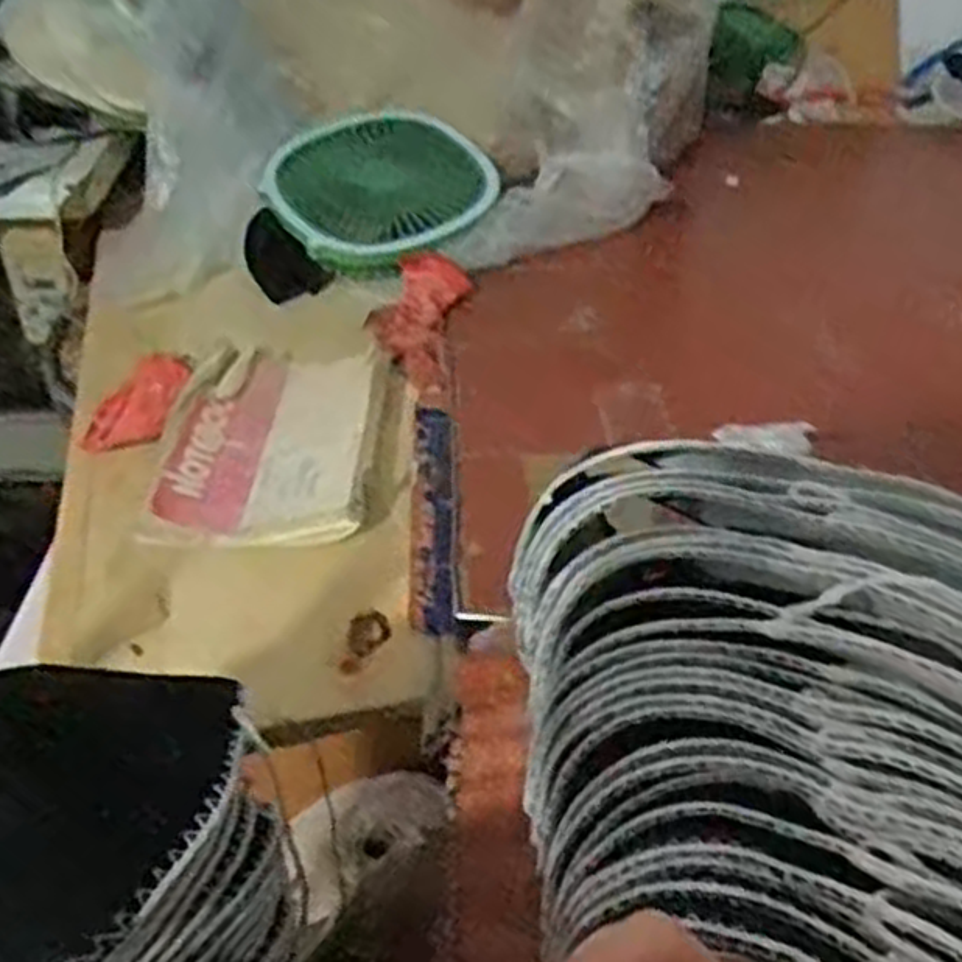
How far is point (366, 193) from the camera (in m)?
0.920
